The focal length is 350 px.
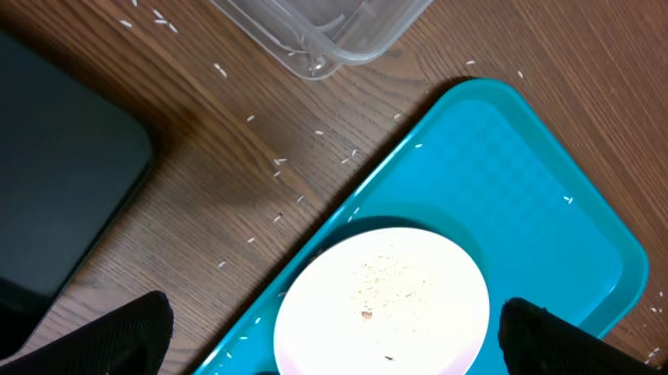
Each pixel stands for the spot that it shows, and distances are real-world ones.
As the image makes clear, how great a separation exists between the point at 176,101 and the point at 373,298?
0.710 feet

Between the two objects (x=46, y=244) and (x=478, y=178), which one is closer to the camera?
(x=46, y=244)

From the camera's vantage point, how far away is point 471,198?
0.295 meters

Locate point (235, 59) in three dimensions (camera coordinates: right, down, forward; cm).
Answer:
(-6.8, -8.8, 23.8)

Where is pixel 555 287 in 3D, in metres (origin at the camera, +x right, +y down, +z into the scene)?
(0.219, 0.099, 0.335)

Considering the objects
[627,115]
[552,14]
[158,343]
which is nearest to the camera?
[158,343]

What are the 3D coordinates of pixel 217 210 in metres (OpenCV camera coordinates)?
(-0.087, 0.017, 0.259)

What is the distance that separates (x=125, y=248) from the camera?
9.99 inches

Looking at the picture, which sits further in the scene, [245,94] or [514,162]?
[514,162]

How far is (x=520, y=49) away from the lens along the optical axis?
27.5 cm

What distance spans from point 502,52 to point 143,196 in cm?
29.5

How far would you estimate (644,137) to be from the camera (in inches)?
12.49

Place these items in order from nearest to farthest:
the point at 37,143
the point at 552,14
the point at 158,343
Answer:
the point at 158,343 < the point at 37,143 < the point at 552,14

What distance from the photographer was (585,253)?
1.090ft

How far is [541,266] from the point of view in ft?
1.071

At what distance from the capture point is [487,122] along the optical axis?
28.2 cm

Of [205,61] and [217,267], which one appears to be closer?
[205,61]

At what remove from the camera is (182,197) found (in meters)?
0.253

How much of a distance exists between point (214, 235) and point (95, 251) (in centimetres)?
8.4

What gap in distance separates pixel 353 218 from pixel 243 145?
0.103m

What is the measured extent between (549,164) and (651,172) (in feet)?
0.404

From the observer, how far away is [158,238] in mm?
256

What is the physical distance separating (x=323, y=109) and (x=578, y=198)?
9.79 inches
